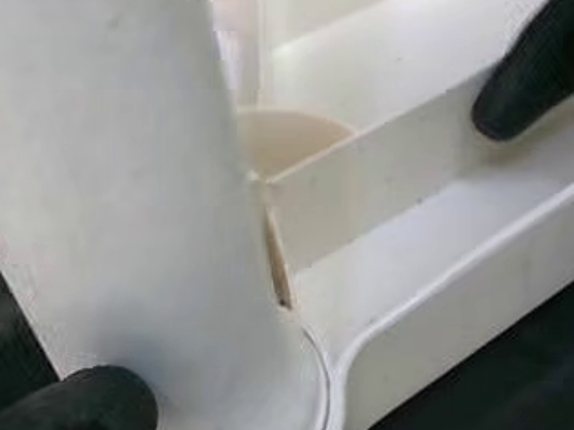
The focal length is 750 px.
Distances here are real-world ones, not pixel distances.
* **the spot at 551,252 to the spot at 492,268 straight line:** 2.5 cm.
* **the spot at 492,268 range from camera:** 18.0 cm.
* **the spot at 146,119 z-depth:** 9.3 cm.
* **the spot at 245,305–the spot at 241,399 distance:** 2.1 cm.
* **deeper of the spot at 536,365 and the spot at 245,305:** The spot at 536,365.
